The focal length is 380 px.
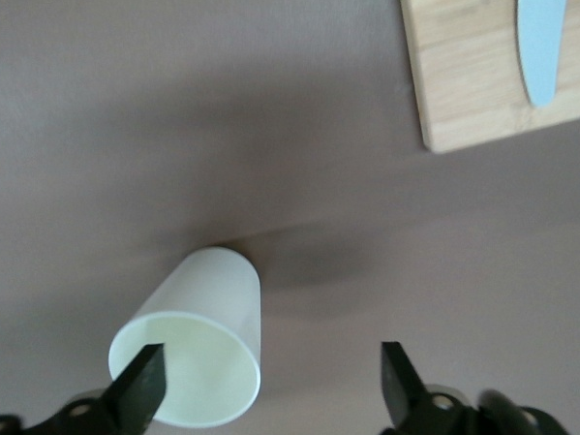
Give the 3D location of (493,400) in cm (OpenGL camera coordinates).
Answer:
(6.2, -5.5, -11.2)

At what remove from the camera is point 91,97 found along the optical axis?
211 mm

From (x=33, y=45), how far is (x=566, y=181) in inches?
12.34

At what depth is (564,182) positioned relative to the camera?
0.22 meters

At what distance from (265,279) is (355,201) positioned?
0.267 feet

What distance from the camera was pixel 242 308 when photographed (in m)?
0.20

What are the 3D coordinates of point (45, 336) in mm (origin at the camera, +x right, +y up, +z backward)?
(-183, -89, -284)

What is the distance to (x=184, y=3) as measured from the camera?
0.625 feet

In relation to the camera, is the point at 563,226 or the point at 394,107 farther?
the point at 563,226

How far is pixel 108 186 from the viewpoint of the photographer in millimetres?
233

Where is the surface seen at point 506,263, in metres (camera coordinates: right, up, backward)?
(0.144, -0.030, -0.244)

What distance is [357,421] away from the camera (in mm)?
310

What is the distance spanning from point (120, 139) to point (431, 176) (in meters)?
0.18

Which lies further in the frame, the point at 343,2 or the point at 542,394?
the point at 542,394

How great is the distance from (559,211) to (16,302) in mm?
372

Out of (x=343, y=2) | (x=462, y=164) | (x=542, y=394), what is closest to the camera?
(x=343, y=2)

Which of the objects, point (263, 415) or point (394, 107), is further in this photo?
point (263, 415)

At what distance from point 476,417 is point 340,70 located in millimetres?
168

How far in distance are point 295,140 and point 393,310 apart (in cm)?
13.8

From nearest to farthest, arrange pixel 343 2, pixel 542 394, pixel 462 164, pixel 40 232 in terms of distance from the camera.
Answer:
pixel 343 2
pixel 462 164
pixel 40 232
pixel 542 394

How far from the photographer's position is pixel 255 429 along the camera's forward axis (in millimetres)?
318

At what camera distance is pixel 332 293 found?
0.26 m

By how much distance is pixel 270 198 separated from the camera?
23.2cm
